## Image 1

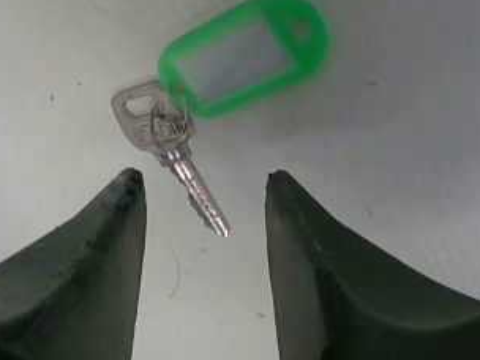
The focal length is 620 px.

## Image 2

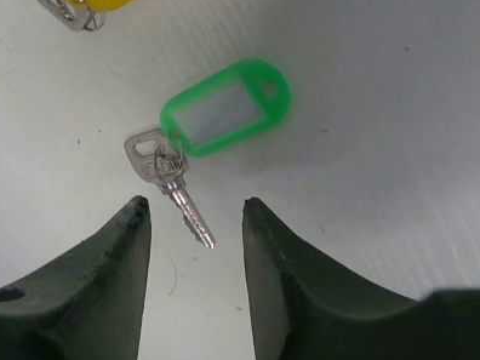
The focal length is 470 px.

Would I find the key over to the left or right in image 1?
Left.
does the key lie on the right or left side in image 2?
Left.
